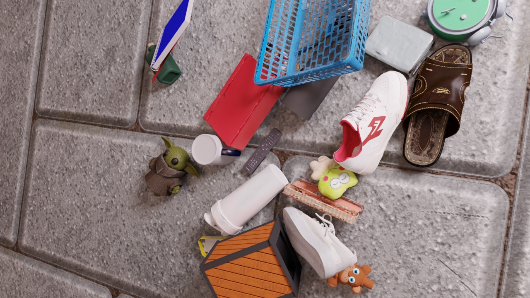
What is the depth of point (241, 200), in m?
0.908
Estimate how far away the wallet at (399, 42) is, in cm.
83.8
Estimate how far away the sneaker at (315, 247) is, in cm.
84.9
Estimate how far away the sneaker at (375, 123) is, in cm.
82.1
